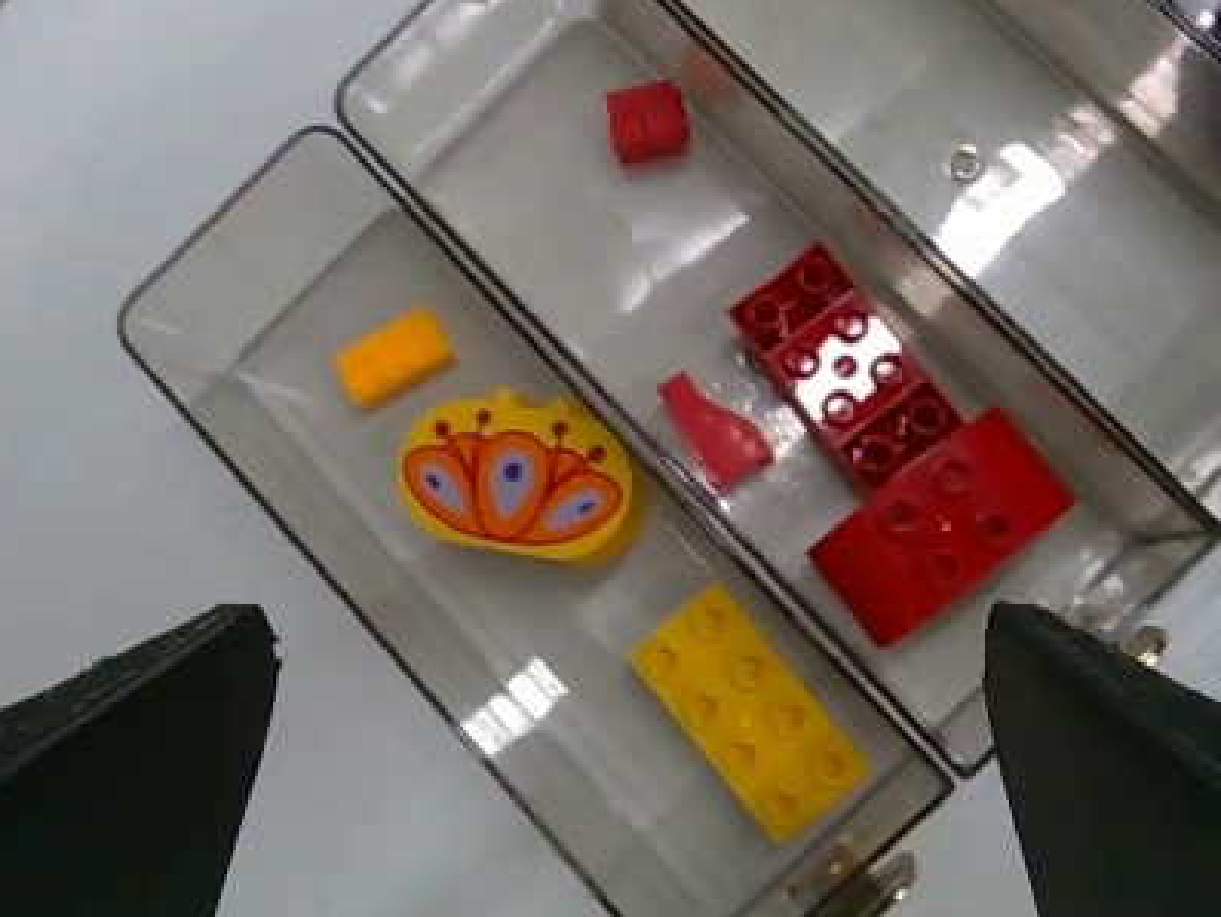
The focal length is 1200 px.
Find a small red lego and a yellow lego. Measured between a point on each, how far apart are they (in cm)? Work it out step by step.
Small red lego: at (728, 443), depth ~ 32.4 cm
Yellow lego: at (707, 663), depth ~ 31.7 cm
Offset in the image plane ~ 5.9 cm
Depth offset = 32.4 - 31.7 = 0.7 cm
Total distance = sqrt(offset in the image plane**2 + depth offset**2) = sqrt(5.9**2 + 0.7**2) = 5.9 cm
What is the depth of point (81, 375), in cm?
37.0
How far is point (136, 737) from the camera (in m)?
0.12
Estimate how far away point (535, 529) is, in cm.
31.2
